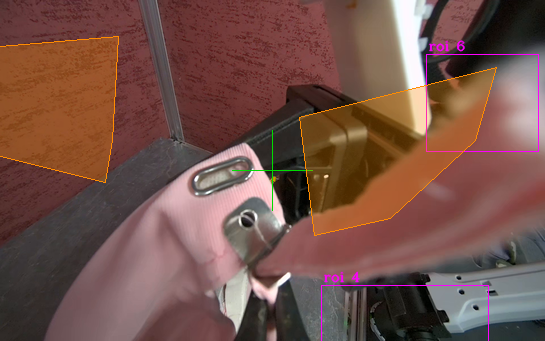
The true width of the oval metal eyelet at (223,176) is 1.1 centimeters.
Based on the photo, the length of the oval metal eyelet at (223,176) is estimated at 2.8 centimeters.
